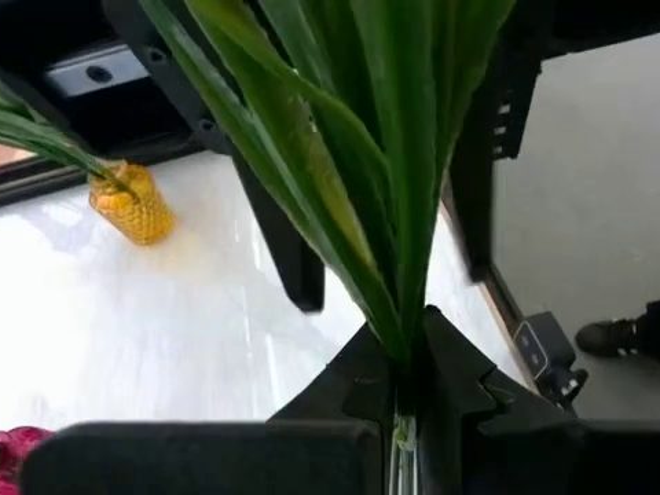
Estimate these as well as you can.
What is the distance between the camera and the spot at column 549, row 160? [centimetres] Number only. 156.1
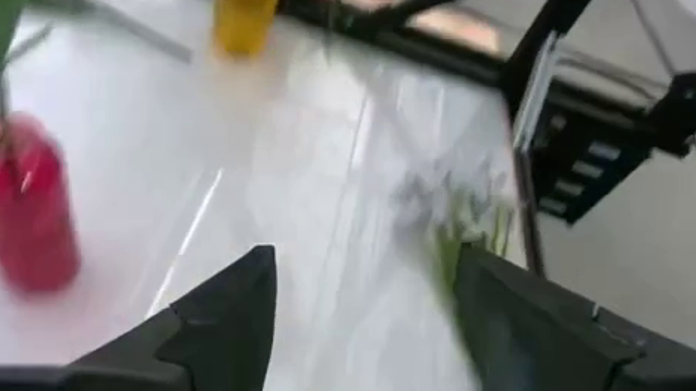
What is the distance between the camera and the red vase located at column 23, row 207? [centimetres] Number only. 26.5
